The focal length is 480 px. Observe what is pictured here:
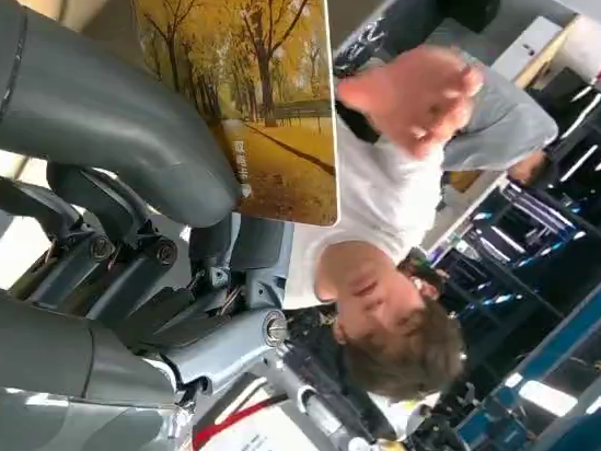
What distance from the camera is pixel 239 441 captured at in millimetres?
5547

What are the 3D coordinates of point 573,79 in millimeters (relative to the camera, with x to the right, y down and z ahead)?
(1478, -801, 2782)

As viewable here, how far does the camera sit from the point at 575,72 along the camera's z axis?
9.060ft

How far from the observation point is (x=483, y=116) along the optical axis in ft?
7.521

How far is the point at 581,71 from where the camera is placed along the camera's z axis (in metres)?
2.741

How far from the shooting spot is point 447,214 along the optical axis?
2981 mm

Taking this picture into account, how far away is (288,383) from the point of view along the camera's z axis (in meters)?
1.952

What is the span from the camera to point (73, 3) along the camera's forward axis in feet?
1.324

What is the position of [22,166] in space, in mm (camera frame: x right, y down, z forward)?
(-304, -64, 484)

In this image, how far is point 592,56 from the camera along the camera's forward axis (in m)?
2.668

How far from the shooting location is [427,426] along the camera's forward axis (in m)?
1.991
